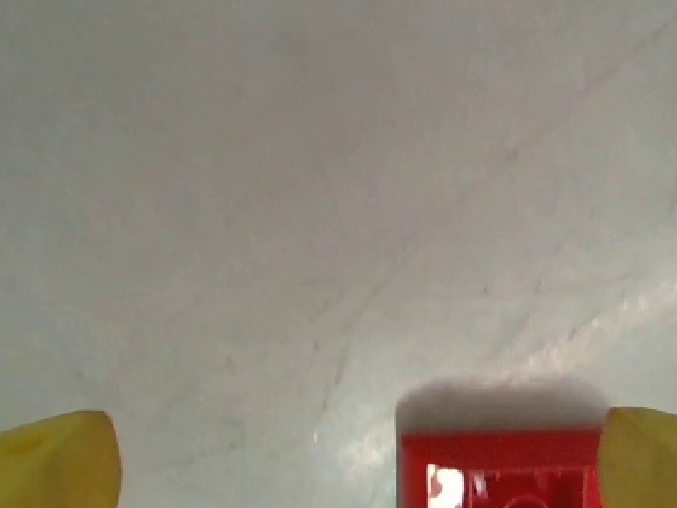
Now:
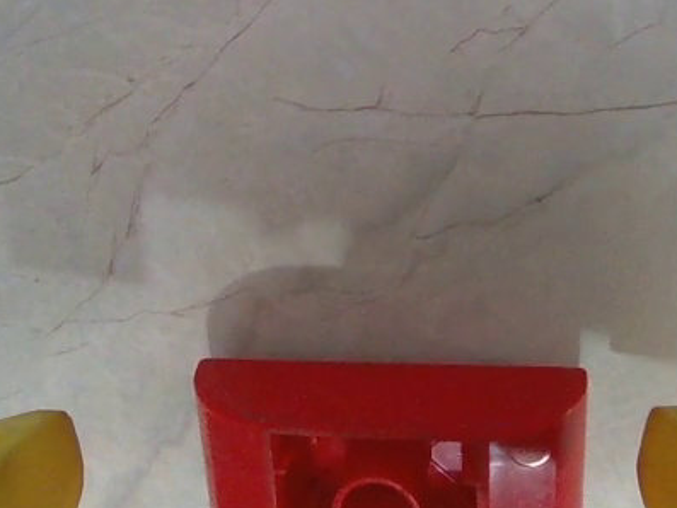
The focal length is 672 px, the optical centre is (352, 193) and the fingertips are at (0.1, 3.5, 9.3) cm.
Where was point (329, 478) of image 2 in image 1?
[496, 500]
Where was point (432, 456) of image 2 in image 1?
[555, 479]
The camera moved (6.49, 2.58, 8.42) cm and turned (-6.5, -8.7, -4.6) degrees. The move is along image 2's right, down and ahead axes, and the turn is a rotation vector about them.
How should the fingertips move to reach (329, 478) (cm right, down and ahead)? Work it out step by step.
Match in image 1: (496, 500)
Lens distortion: small
With the camera's turn undone = (496, 500) rotated by (6.5, 8.7, 4.6) degrees = (575, 437)
Parallax in x = 575 - 329 = 246 px
Pixels from centre = 575 - 352 = 223 px
Depth = (focal length * move right - pixels from centre * move ahead) / parallax = (672 * 6.49 - 223 * 8.42) / 246 = (4361.28 - 1877.66) / 246 = 2483.62 / 246 = 10.1 cm
Right of the camera = (x - centre x) * depth / focal length = (329 - 352) * 10.1 / 672 = -0.3 cm
Down from the camera = (y - centre y) * depth / focal length = (478 - 193) * 10.1 / 672 = 4.3 cm
Offset = (right, down, depth) - fingertips = (-0.3, 4.3, 10.1) - (0.1, 3.5, 9.3) = (-0.4, 0.8, 0.8) cm
Between the fingers? maybe
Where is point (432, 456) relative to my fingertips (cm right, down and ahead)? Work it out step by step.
Match in image 1: (555, 479)
Lens distortion: small
With the camera's turn undone = (555, 479) rotated by (6.5, 8.7, 4.6) degrees = (639, 425)
Parallax in x = 639 - 432 = 207 px
Pixels from centre = 639 - 352 = 287 px
Depth = (focal length * move right - pixels from centre * move ahead) / parallax = (672 * 6.49 - 287 * 8.42) / 207 = (4361.28 - 2416.54) / 207 = 1944.74 / 207 = 9.4 cm
Right of the camera = (x - centre x) * depth / focal length = (432 - 352) * 9.4 / 672 = 1.1 cm
Down from the camera = (y - centre y) * depth / focal length = (456 - 193) * 9.4 / 672 = 3.7 cm
Offset = (right, down, depth) - fingertips = (1.1, 3.7, 9.4) - (0.1, 3.5, 9.3) = (1.0, 0.2, 0.1) cm
Between the fingers? yes
